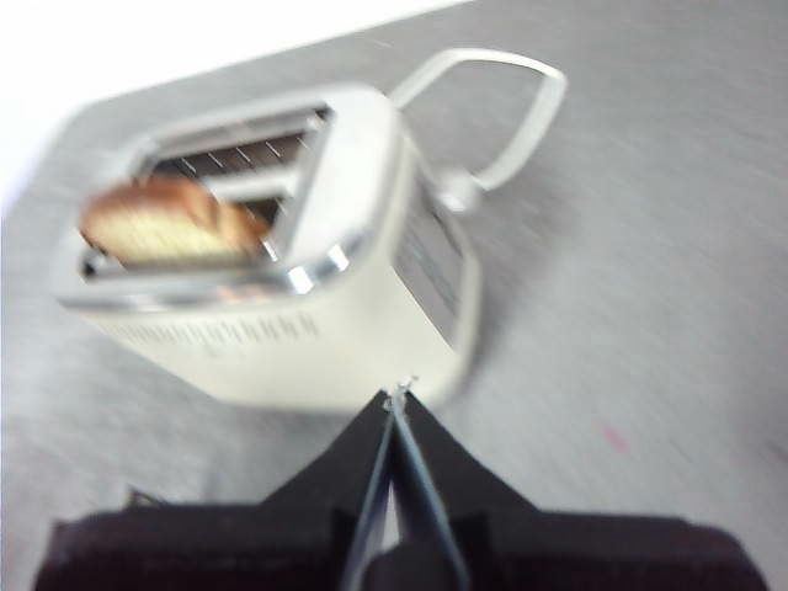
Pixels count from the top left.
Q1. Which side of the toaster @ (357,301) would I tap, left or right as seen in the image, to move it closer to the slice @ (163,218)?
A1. right

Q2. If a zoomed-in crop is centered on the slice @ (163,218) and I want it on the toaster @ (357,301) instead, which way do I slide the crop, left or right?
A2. right

